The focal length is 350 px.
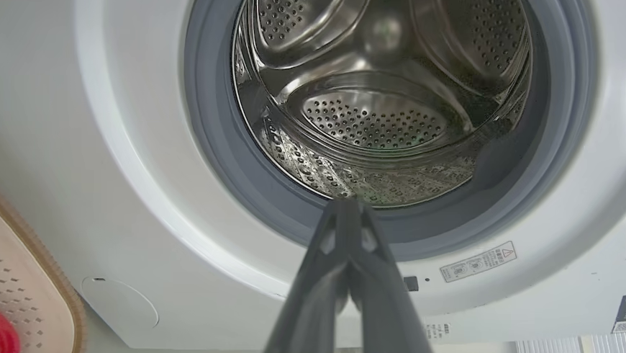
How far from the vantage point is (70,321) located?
392 millimetres

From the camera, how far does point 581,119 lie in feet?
0.883

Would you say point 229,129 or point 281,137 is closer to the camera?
point 229,129

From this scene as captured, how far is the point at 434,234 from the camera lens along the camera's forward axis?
0.368m

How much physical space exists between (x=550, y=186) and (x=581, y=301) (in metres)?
0.149

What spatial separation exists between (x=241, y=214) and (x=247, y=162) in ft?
0.195

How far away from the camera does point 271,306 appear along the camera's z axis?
44.6cm

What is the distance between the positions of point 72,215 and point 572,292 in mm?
560

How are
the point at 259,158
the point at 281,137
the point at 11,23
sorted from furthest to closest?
1. the point at 281,137
2. the point at 259,158
3. the point at 11,23

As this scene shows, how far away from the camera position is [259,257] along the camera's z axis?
16.99 inches

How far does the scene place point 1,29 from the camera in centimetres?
32.3

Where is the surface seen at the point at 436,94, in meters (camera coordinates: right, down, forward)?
(0.234, -0.157, 0.662)

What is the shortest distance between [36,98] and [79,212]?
0.443ft

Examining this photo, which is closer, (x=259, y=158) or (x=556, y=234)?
(x=556, y=234)

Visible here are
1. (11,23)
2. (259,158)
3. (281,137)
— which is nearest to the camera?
(11,23)

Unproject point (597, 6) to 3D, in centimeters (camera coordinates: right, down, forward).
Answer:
(20.1, -12.2, 22.9)

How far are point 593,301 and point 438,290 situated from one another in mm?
164

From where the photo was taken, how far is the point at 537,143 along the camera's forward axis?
0.289 m

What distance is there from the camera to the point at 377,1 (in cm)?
59.9

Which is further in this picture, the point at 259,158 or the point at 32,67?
the point at 259,158

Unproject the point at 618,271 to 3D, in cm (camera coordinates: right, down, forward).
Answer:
(30.6, 9.5, 31.8)

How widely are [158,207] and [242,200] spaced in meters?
0.092

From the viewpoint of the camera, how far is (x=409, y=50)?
63.1cm
